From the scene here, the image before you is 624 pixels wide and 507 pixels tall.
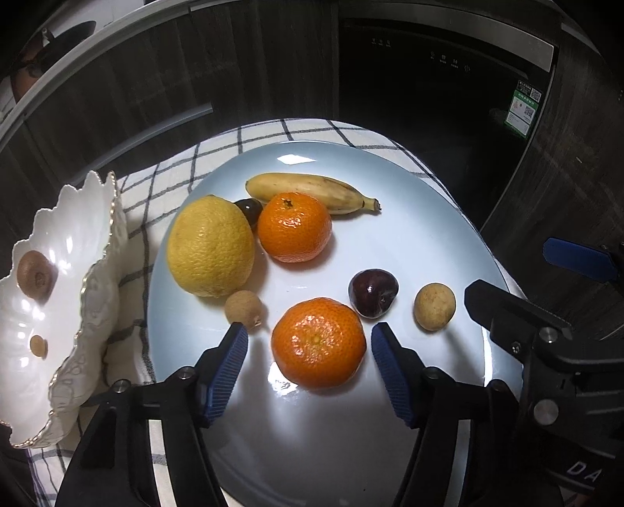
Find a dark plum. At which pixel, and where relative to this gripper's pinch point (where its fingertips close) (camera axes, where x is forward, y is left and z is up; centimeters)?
(373, 293), offset (-0.7, -3.5, 2.0)

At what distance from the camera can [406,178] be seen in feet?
0.587

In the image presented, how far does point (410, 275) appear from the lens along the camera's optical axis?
153 mm

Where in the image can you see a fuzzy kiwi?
(36, 274)

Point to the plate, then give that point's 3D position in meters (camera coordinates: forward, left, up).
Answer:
(429, 242), at (0.161, -0.089, 0.017)

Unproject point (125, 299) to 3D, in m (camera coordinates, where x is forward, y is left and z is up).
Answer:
(0.159, 0.156, -0.029)

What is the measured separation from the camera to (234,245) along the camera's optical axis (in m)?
0.125

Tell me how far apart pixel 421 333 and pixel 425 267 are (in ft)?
0.157

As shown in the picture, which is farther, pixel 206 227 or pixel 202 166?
pixel 202 166

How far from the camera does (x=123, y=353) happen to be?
0.435 ft

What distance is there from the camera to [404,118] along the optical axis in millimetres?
461

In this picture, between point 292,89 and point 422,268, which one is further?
point 292,89

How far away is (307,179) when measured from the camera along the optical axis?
171 mm

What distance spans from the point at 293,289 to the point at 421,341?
0.288ft

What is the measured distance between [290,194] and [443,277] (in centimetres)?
11.7

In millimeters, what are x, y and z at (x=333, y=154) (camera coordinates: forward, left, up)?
(207, -22, 103)

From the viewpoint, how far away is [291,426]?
4.28 inches

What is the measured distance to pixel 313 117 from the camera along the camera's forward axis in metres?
0.727

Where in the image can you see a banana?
(312, 193)

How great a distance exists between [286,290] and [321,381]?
0.229 feet

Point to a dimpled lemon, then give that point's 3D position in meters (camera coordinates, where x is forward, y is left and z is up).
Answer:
(211, 246), at (0.117, 0.051, 0.010)

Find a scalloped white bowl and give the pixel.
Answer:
(98,250)

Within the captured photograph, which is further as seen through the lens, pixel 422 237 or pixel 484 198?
pixel 484 198
